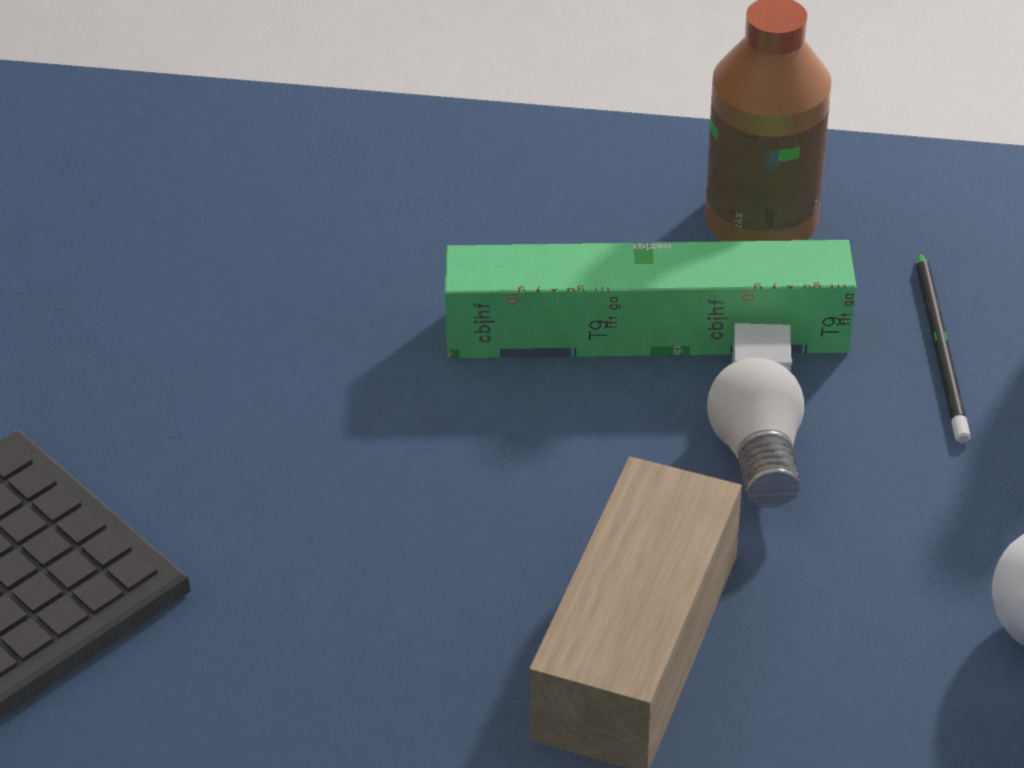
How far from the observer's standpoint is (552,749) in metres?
1.026

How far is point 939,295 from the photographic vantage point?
122.7cm

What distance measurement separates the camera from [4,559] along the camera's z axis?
1085mm

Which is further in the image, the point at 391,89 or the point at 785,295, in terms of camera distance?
the point at 391,89

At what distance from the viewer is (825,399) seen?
1175mm

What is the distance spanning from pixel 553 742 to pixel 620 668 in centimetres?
5.3

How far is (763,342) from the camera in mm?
1165

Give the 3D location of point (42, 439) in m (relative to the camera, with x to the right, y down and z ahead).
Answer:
(-0.225, 0.027, 1.163)

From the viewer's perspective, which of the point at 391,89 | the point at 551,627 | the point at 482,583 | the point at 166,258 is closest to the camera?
the point at 551,627

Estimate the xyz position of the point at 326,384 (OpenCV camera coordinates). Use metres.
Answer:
(-0.091, 0.000, 1.187)

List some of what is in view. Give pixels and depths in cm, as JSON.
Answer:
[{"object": "block", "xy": [635, 614], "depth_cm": 101.7}, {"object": "box", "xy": [644, 297], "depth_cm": 117.1}]

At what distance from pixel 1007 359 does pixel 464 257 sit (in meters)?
0.271

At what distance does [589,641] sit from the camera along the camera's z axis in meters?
1.006

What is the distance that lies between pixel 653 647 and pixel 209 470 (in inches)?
10.08

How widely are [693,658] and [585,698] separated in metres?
0.078

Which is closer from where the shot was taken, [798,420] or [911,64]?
[798,420]

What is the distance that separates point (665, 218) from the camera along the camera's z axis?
1.274 metres

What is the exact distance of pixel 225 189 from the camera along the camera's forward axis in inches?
51.02
